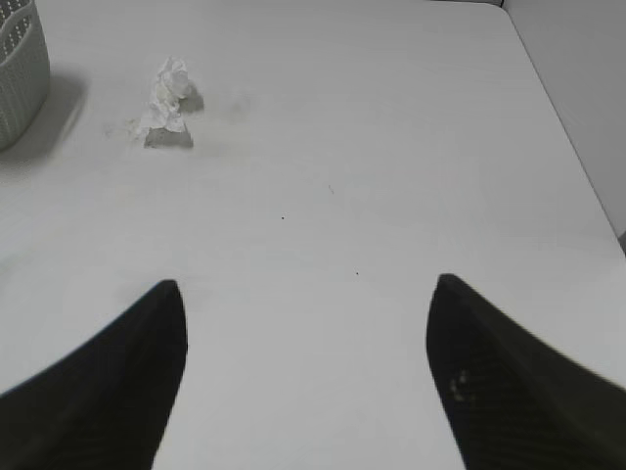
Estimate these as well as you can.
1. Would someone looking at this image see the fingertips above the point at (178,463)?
yes
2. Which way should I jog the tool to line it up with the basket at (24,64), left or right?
left
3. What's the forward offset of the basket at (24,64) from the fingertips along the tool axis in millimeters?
341 mm
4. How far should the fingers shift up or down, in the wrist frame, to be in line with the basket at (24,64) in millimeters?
21 mm up
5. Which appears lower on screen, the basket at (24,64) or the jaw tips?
the jaw tips
